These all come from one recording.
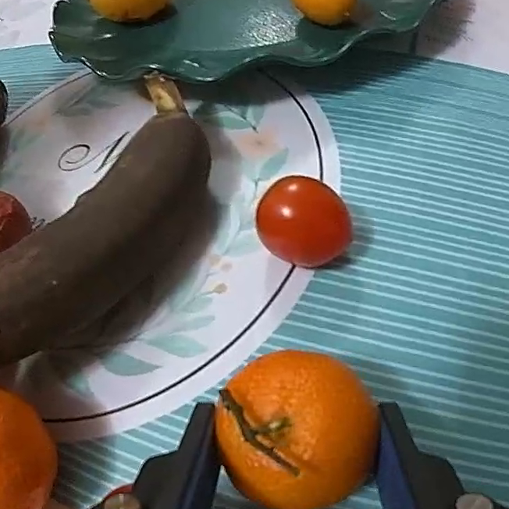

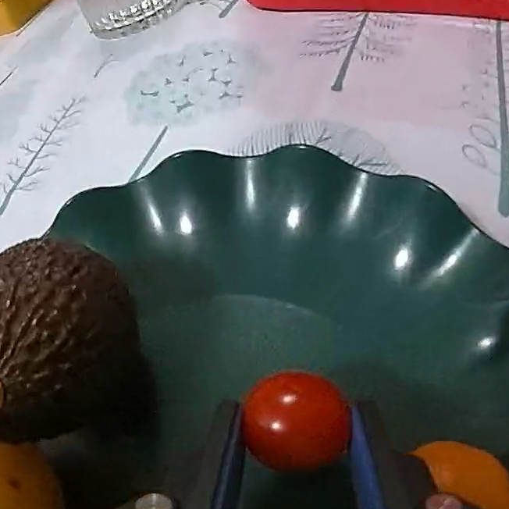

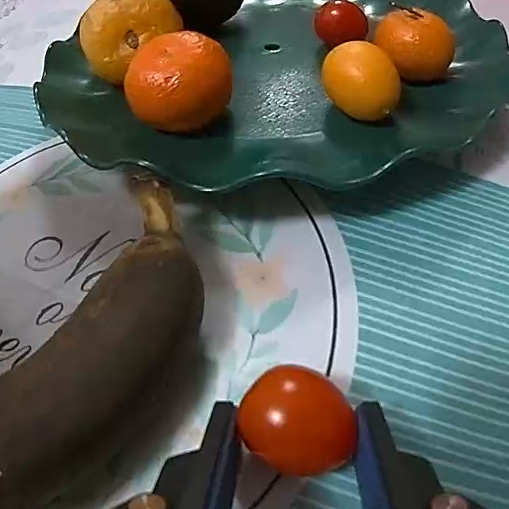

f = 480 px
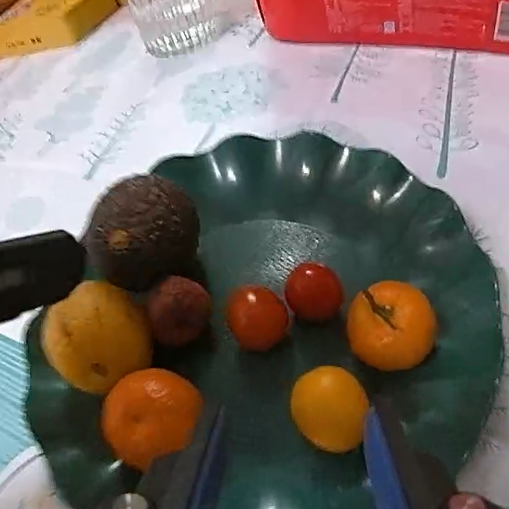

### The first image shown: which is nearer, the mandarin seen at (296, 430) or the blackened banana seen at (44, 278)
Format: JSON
{"answer": "mandarin"}

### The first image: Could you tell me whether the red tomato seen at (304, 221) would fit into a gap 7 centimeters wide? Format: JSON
{"answer": true}

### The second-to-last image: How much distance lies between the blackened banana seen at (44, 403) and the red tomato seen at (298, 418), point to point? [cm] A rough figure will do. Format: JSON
{"answer_cm": 6}

